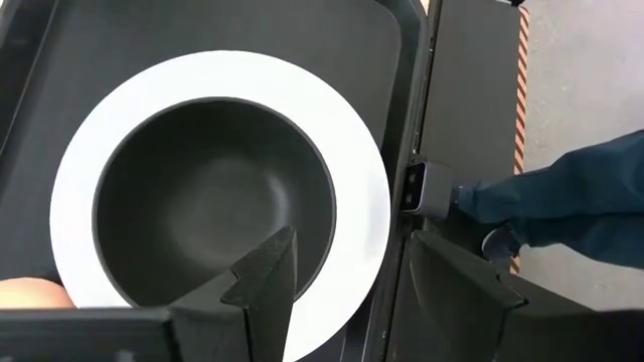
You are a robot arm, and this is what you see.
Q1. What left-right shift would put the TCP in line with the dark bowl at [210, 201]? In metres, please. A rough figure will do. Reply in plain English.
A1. Probably 0.10 m to the left.

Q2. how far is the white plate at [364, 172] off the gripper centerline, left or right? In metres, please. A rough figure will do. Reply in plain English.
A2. Approximately 0.02 m to the right.

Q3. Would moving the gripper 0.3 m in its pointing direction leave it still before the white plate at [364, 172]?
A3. no

